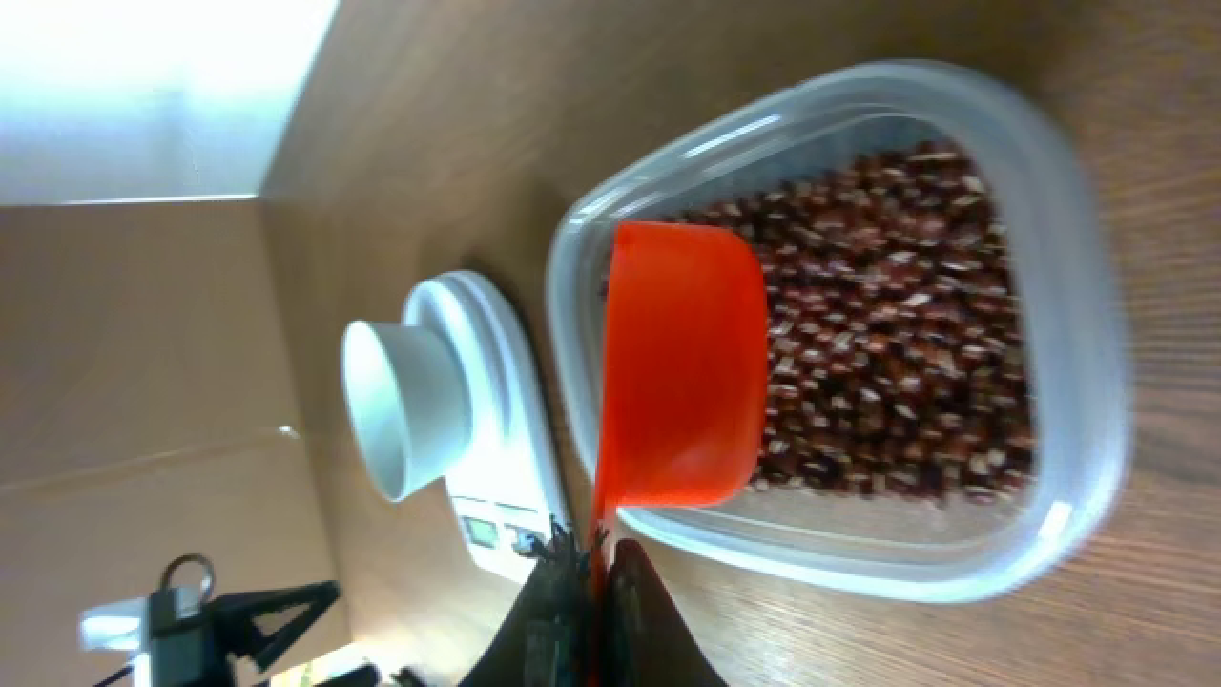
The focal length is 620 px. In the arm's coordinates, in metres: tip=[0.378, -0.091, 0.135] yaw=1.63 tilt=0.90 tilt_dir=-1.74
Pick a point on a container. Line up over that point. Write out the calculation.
Container: pixel (884, 546)
Spot straight below the gripper: (922, 416)
Offset right in the picture ≈ 0.006 m (as if seen from straight overhead; perspective puts the point's pixel left of the landing spot)
Offset up in the picture ≈ -0.025 m
Picture right, in the arm's axes = (cos(yaw), sin(yaw)) = (cos(1.63), sin(1.63)) = (-0.059, 0.998)
Picture up, in the arm's axes = (-sin(yaw), cos(yaw)) = (-0.998, -0.059)
Move = offset right × picture right + offset up × picture up = 0.006 × (-0.059, 0.998) + (-0.025) × (-0.998, -0.059) = (0.025, 0.007) m
New position = tip + move = (0.378, -0.091) + (0.025, 0.007) = (0.403, -0.084) m
Distance to move = √(0.025² + 0.007²) = 0.026 m
Lined up before the move (within 0.02 m)? 0.026 ≥ 0.02, so no
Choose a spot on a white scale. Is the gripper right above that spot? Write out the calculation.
White scale: pixel (502, 483)
Spot straight below the gripper: (922, 416)
Offset right in the picture ≈ -0.271 m
Offset up in the picture ≈ -0.136 m
Picture right, in the arm's axes = (cos(yaw), sin(yaw)) = (cos(1.63), sin(1.63)) = (-0.059, 0.998)
Picture up, in the arm's axes = (-sin(yaw), cos(yaw)) = (-0.998, -0.059)
Move = offset right × picture right + offset up × picture up = -0.271 × (-0.059, 0.998) + (-0.136) × (-0.998, -0.059) = (0.152, -0.262) m
New position = tip + move = (0.378, -0.091) + (0.152, -0.262) = (0.530, -0.353) m
Distance to move = √(0.152² + (-0.262)²) = 0.303 m
Lined up (within 0.02 m)? 0.303 ≥ 0.02, so no
